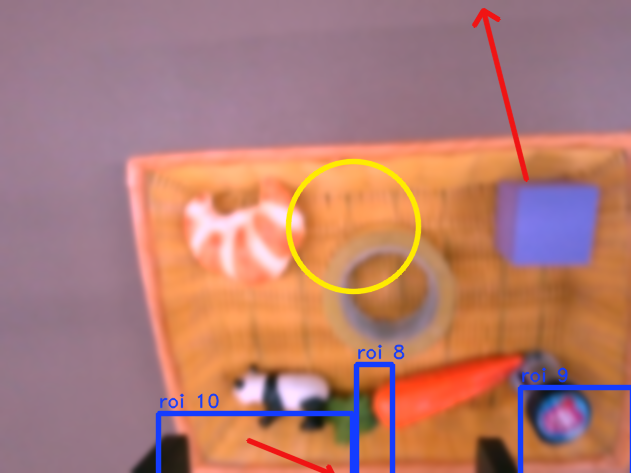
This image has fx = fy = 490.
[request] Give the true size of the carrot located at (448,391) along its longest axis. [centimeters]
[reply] 13.7
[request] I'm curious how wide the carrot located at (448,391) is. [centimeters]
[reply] 3.6
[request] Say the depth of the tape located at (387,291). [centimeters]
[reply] 45.1
